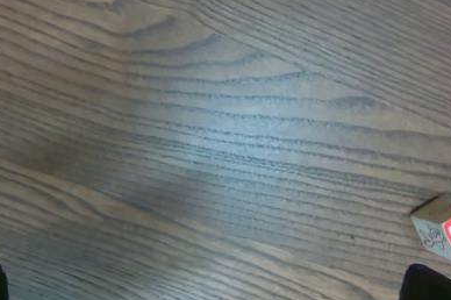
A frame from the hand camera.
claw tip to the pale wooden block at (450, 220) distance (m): 0.213
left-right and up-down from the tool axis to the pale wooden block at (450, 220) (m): 0.160 right, 0.071 down
